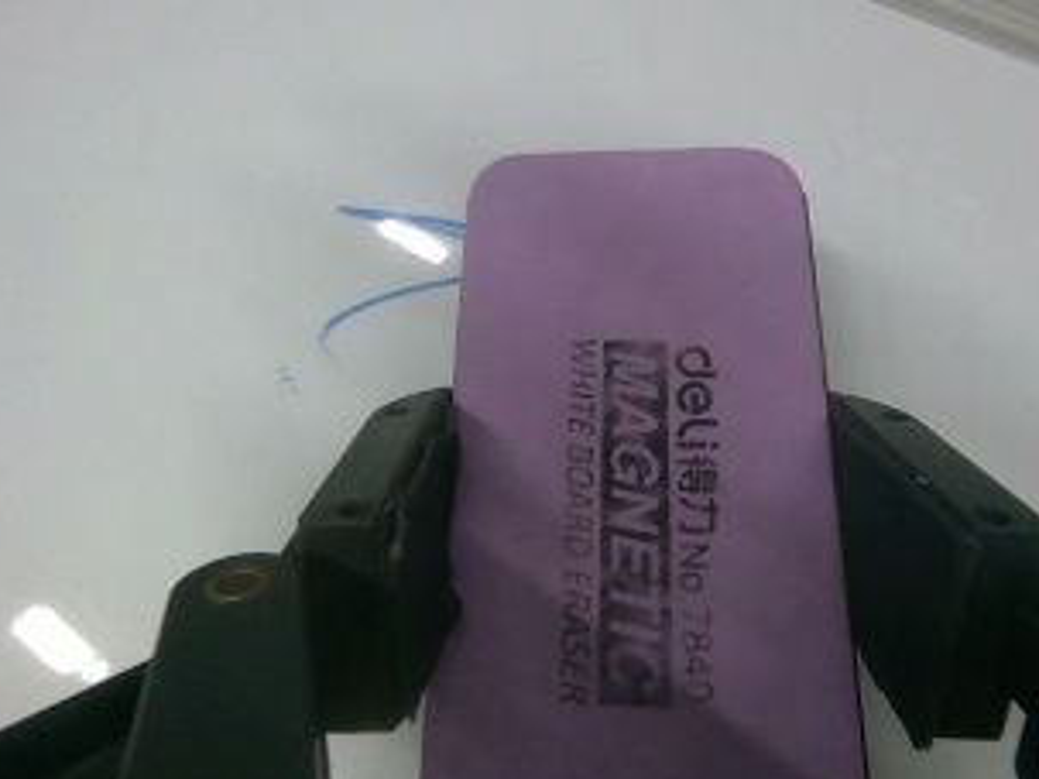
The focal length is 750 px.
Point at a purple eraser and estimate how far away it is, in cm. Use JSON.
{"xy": [646, 698], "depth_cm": 7.8}
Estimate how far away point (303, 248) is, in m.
0.145
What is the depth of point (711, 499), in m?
0.083
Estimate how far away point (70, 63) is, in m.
0.166
